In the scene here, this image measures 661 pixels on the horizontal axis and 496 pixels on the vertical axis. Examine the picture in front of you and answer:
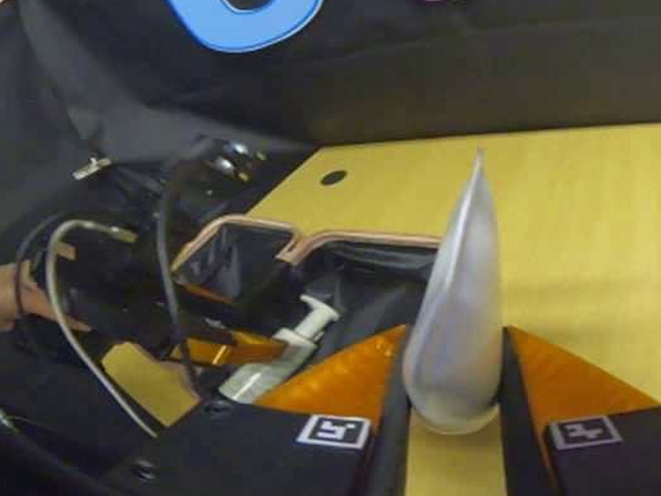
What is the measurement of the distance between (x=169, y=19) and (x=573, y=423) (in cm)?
79.1

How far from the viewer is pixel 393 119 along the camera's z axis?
650 mm

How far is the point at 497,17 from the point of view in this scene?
0.39 m

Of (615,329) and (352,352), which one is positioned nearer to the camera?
(352,352)

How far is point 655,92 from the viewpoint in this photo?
36.0 centimetres

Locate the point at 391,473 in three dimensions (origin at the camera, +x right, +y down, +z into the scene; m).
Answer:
(0.008, 0.058, 0.070)

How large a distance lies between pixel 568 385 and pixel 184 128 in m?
0.82

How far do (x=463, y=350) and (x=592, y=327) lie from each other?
272 millimetres

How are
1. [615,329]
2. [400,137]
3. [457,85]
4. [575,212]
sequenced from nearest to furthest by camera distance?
[615,329] < [575,212] < [457,85] < [400,137]

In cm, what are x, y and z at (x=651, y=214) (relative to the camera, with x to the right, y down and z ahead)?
(35.8, -3.4, 32.7)

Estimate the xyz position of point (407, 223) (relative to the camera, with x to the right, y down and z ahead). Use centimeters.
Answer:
(10.8, -4.0, 54.2)

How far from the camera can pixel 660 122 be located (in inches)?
15.74

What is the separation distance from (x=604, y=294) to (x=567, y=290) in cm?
3.9

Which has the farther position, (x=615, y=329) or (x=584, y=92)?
(x=584, y=92)

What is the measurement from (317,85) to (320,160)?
23.3cm

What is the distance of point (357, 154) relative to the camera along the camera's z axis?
768mm

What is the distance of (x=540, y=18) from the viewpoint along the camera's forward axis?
0.36 meters

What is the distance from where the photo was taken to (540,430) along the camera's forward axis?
0.07 metres

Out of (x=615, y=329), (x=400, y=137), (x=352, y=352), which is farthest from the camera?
(x=400, y=137)

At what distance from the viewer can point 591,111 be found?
453mm

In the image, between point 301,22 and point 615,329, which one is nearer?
point 615,329

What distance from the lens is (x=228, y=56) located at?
618 millimetres

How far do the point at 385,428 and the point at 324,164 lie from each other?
0.77 meters
